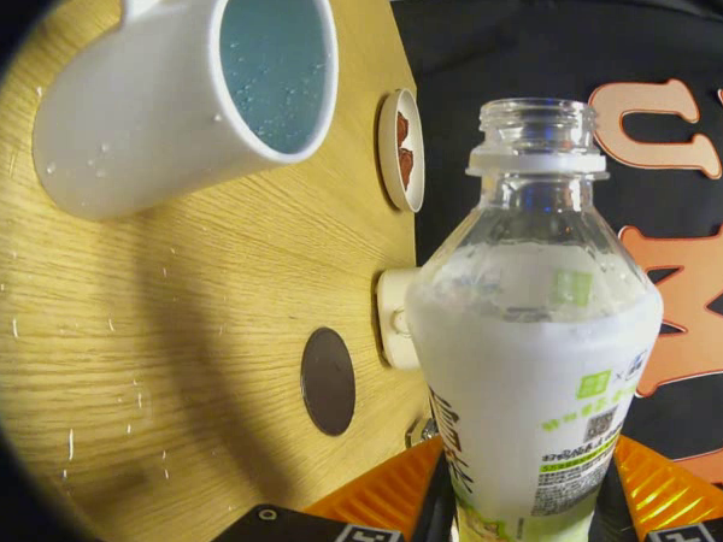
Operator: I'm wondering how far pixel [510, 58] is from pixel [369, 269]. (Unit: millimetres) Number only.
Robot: 694
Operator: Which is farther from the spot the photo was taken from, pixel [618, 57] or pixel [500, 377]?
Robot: pixel [618, 57]
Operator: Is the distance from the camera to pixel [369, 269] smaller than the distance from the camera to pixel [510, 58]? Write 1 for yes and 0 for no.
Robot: 1
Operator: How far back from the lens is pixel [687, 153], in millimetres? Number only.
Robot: 572
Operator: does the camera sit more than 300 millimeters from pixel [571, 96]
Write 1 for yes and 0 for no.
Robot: 1
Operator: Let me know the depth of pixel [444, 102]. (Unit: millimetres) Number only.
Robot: 757
